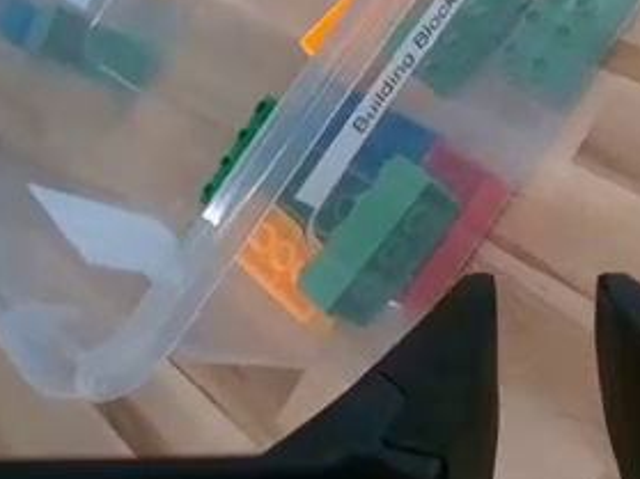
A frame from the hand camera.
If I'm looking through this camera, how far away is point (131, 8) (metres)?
0.348 m
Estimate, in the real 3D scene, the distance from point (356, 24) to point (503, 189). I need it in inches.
5.2 in
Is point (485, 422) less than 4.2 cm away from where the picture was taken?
no
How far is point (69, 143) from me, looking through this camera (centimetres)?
36.6 cm
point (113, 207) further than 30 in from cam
no
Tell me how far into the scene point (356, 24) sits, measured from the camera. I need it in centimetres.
19.5 cm
